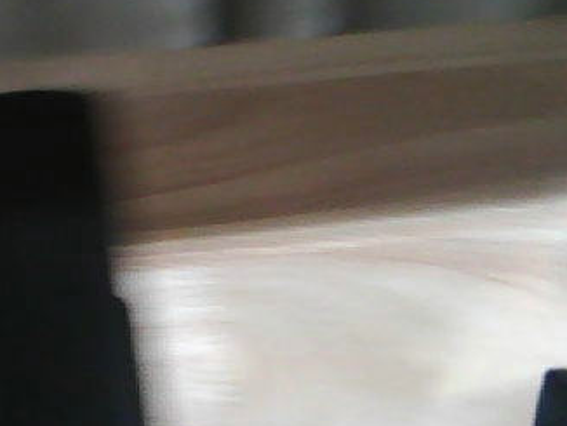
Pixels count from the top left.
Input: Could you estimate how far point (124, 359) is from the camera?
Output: Roughly 6.4in
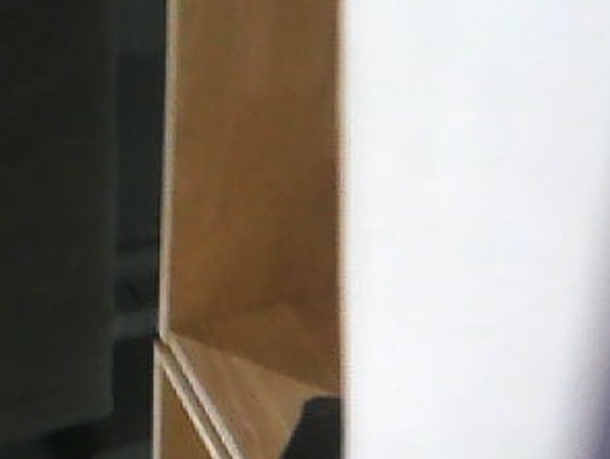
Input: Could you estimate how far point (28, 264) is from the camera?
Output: Roughly 37.3in
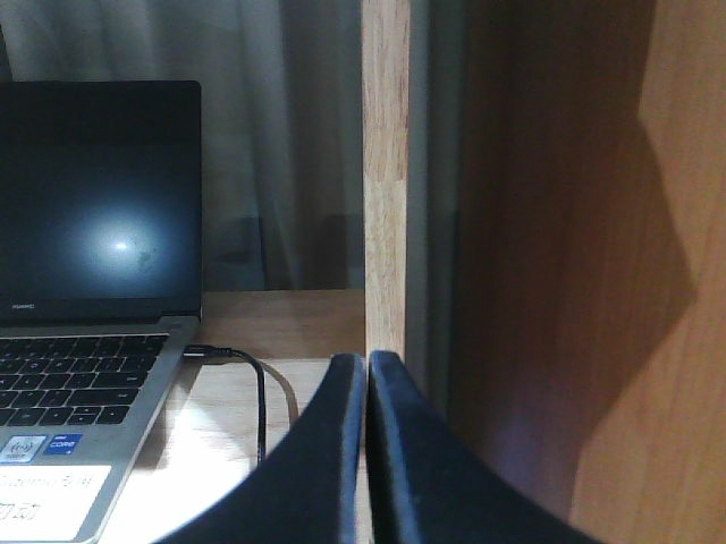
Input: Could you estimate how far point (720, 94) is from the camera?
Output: Roughly 11.0in
